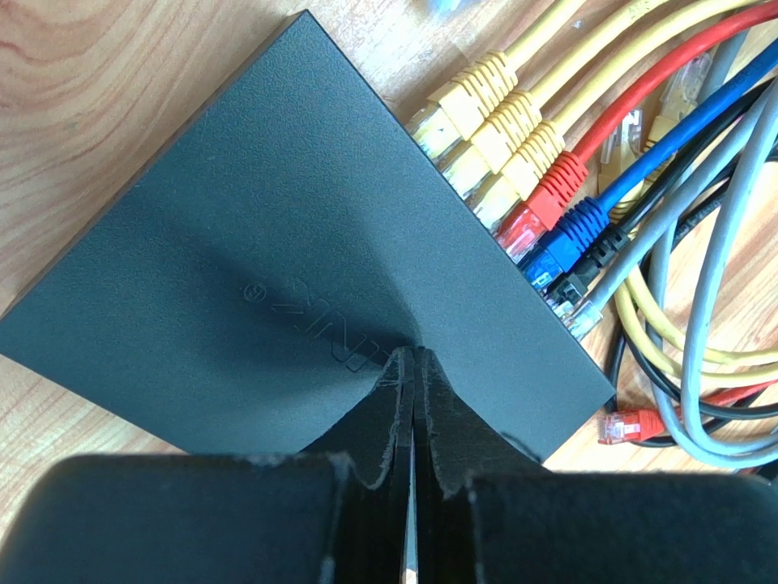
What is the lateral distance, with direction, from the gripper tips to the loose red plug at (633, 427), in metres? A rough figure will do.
right by 0.09 metres
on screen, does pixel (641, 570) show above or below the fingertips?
below
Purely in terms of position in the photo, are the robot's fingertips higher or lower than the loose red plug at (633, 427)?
higher
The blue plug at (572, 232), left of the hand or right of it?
right
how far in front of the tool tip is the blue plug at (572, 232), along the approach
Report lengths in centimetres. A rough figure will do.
4 centimetres
